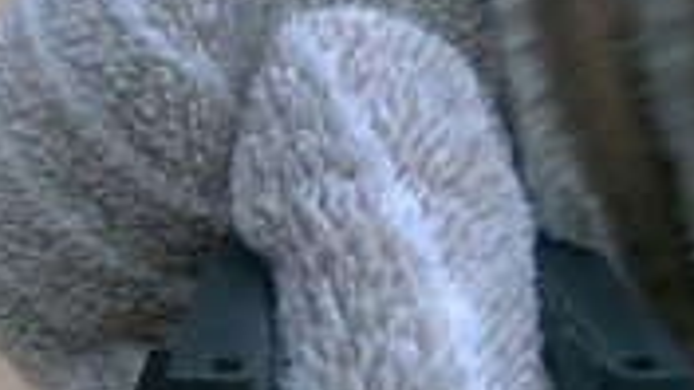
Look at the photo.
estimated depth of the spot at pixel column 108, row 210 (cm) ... 10.2
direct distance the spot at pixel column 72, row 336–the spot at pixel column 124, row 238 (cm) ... 2.3
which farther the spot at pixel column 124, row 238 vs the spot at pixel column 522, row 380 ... spot at pixel column 124, row 238
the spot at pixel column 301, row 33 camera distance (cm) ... 9.4
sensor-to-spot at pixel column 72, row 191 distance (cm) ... 10.2
